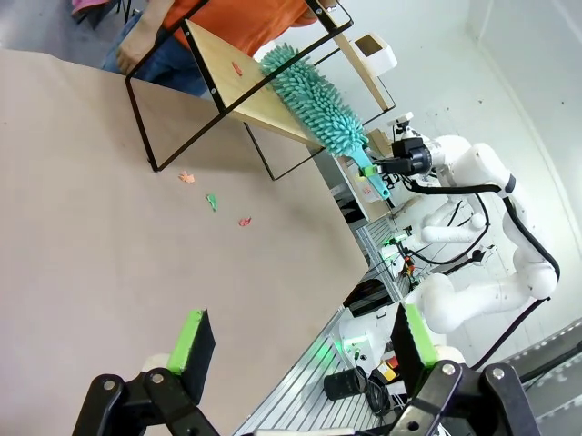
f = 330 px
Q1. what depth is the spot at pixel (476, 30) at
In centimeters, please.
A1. 280.0 centimeters.

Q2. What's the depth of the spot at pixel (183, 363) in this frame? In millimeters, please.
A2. 102 millimeters.

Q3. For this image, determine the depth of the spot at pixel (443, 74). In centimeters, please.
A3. 324.6 centimeters.

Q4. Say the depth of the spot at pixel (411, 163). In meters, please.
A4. 0.703 meters.

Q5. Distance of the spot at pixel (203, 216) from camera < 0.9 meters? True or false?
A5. True.

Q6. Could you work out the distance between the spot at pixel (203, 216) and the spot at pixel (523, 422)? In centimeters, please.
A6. 52.1 centimeters.

